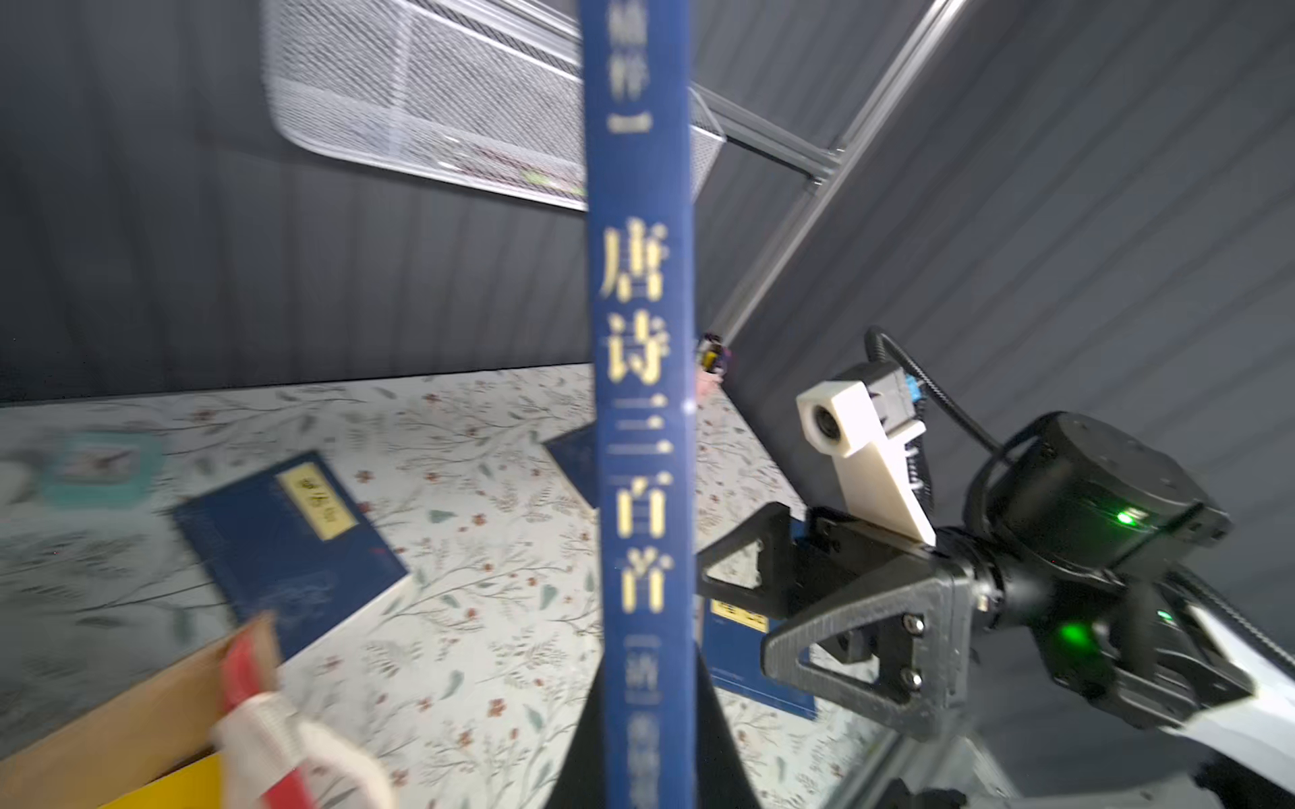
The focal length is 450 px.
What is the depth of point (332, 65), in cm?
30.2
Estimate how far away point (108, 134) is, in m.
0.353
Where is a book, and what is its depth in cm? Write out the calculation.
Position in the image: (294, 554)
Endpoints: (247, 477), (340, 622)
Apparent size = √((340 - 247)² + (622 - 477)²) = 172 px
Real size ≈ 18.1 cm
Depth = focal length · real size / apparent size = 450 · 18.1 / 172 = 47.4 cm
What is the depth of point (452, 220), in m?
0.546
